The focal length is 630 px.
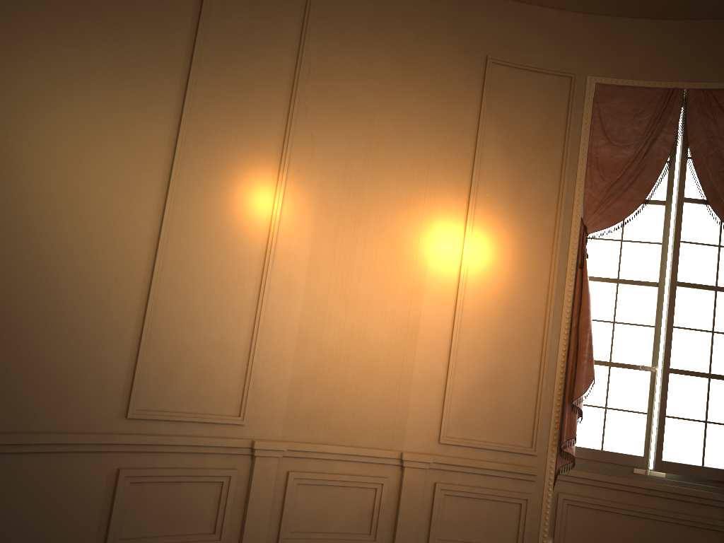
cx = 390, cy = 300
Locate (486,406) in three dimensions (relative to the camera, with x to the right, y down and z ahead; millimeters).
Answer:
(662, 740, 4361)

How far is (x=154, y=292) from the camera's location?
341 centimetres

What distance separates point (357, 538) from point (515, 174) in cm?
274

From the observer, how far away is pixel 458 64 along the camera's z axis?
455 centimetres

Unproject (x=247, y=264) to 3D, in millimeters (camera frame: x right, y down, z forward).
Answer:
(-871, -216, 3795)

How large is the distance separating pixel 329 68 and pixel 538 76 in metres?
1.59

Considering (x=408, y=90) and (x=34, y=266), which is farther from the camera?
(x=408, y=90)

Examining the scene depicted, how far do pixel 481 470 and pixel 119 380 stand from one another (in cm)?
240

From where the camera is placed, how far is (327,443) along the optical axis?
13.2 ft

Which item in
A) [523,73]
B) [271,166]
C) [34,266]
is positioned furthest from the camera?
[523,73]

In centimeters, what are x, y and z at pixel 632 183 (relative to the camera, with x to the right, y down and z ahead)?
(174, -84, 451)

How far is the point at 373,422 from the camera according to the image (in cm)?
417

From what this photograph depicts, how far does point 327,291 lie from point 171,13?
6.00 feet

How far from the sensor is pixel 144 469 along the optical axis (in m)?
3.38

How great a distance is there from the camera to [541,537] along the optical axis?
4280mm

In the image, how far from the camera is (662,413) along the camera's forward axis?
4.36 meters

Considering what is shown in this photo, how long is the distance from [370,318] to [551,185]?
166cm

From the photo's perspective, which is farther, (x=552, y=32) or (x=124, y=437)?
(x=552, y=32)

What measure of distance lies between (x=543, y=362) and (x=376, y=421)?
49.0 inches

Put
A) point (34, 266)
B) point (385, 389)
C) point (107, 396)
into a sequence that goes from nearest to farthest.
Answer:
point (34, 266), point (107, 396), point (385, 389)

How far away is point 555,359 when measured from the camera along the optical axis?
4425mm

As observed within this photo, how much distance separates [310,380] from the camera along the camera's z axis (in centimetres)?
400

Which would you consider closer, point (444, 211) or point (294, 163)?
point (294, 163)
